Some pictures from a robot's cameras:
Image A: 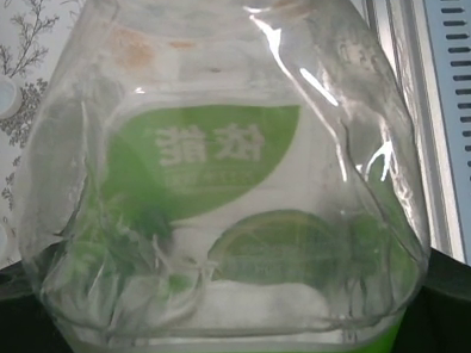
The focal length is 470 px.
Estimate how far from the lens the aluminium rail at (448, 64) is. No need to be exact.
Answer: The aluminium rail at (448, 64) lies at roughly 35 centimetres from the camera.
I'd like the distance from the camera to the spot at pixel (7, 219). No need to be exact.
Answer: The spot at pixel (7, 219) has a depth from the camera of 32 centimetres.
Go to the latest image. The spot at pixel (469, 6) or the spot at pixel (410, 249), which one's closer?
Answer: Between the spot at pixel (410, 249) and the spot at pixel (469, 6), the one closer to the camera is the spot at pixel (410, 249).
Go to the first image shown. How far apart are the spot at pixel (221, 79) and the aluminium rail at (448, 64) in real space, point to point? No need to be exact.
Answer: The aluminium rail at (448, 64) lies at a distance from the spot at pixel (221, 79) of about 18 centimetres.
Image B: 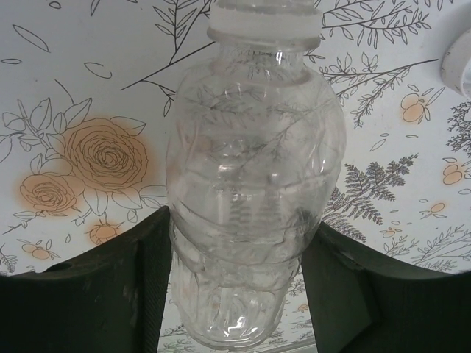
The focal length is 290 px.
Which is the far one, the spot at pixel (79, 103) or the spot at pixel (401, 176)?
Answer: Given the spot at pixel (79, 103) and the spot at pixel (401, 176), the farther one from the lens is the spot at pixel (401, 176).
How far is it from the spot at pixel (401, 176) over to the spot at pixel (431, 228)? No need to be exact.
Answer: The real-world distance between the spot at pixel (401, 176) and the spot at pixel (431, 228) is approximately 6 centimetres.
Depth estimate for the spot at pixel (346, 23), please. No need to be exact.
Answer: The image puts the spot at pixel (346, 23) at a depth of 12 centimetres.
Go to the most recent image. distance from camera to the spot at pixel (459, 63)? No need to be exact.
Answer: Seen from the camera, the spot at pixel (459, 63) lies at a depth of 12 centimetres.
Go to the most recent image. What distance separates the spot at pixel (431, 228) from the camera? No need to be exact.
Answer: In camera coordinates, the spot at pixel (431, 228) has a depth of 20 centimetres.
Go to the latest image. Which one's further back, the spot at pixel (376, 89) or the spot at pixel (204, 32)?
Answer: Between the spot at pixel (376, 89) and the spot at pixel (204, 32), the object deeper in the scene is the spot at pixel (376, 89).
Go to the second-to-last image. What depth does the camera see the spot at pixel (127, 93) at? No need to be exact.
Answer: The z-distance from the camera to the spot at pixel (127, 93) is 33 centimetres.
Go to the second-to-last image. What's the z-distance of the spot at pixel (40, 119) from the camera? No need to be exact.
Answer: The spot at pixel (40, 119) is at a depth of 33 centimetres.
